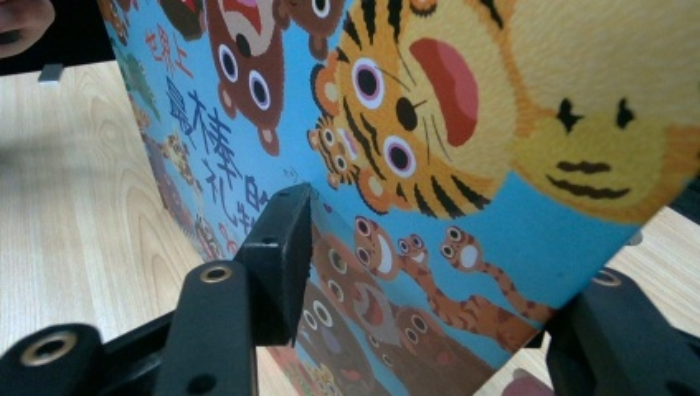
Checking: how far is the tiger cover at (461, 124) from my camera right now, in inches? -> 2.2 in
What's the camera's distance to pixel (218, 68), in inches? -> 4.5 in
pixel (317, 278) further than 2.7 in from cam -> yes
